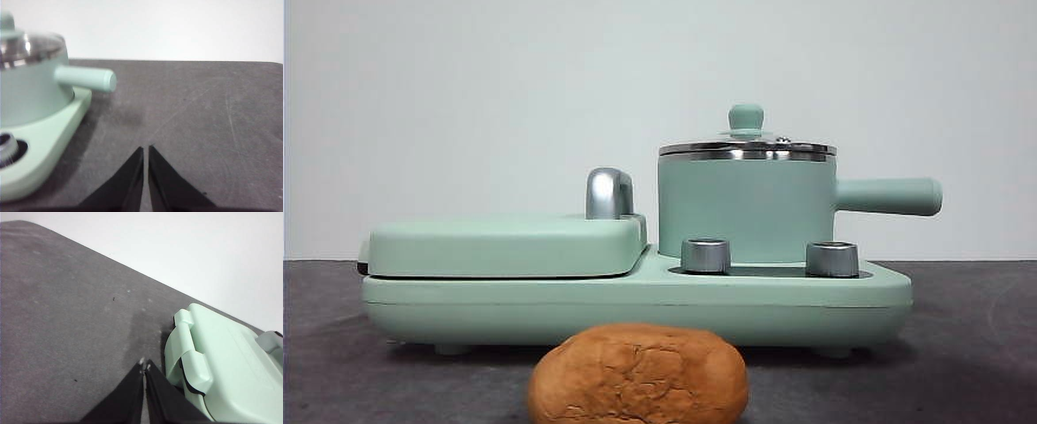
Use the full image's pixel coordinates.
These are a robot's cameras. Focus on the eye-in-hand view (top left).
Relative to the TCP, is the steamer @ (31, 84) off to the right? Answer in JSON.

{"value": false}

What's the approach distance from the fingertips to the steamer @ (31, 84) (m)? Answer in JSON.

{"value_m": 0.15}

